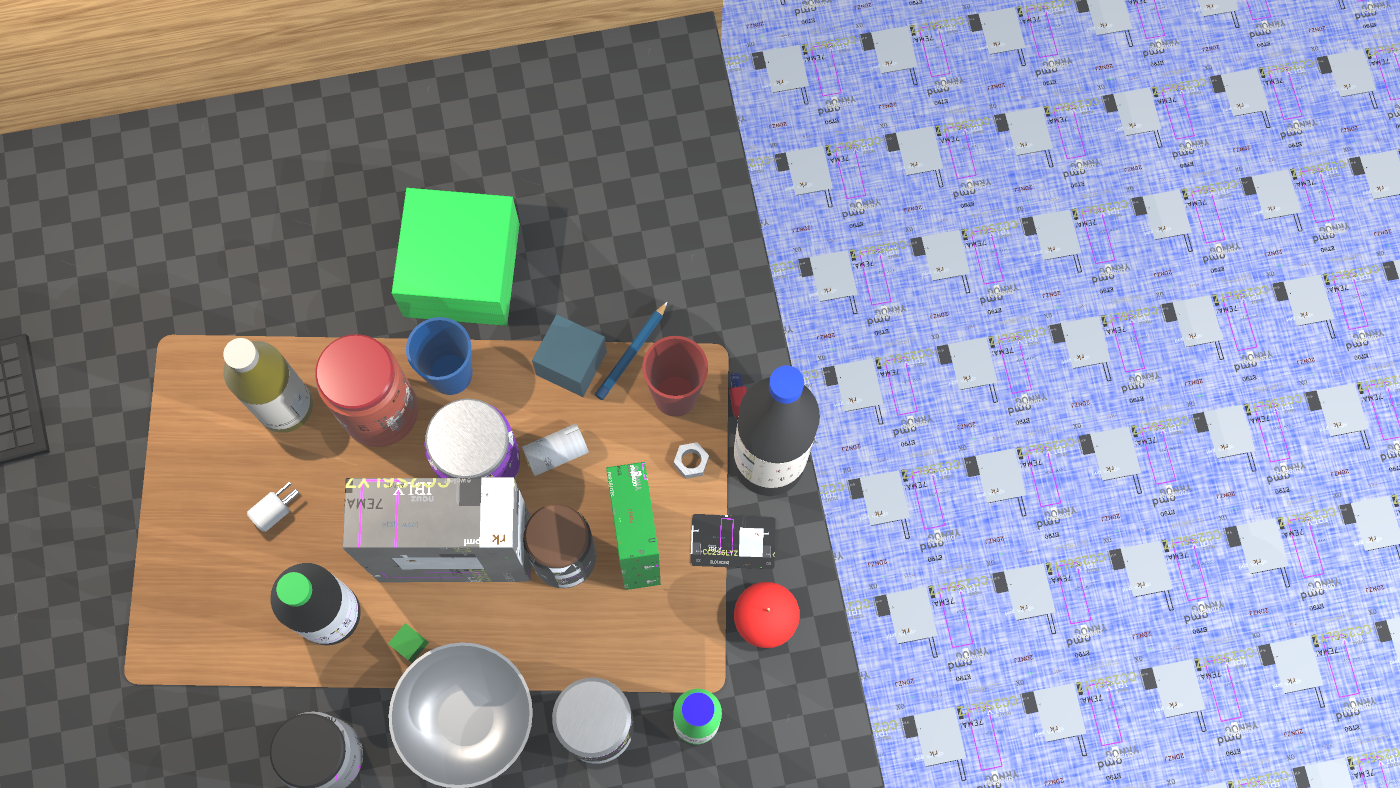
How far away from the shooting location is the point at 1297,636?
7.861 feet

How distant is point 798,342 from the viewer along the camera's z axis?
2.502 meters

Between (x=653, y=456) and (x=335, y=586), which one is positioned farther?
(x=653, y=456)

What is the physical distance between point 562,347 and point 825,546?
0.338 meters

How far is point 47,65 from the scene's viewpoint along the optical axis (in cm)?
173.6

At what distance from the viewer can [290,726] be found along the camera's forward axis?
5.245 feet

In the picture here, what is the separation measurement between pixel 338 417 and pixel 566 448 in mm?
231

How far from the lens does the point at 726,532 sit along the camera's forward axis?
5.725 ft

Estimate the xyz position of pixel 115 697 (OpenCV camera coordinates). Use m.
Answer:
(-0.584, 0.303, 1.696)

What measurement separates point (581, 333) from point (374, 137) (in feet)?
1.121

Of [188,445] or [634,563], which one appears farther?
[188,445]

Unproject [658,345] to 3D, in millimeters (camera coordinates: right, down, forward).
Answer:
(-41, -48, 1690)

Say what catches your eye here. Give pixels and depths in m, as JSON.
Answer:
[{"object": "pencil", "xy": [630, 353], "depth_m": 1.785}]

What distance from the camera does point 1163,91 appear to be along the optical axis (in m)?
2.616

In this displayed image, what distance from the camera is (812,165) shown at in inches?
101.42

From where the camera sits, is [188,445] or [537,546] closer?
[537,546]

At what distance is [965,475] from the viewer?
8.044 feet

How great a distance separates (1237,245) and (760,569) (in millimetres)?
1173
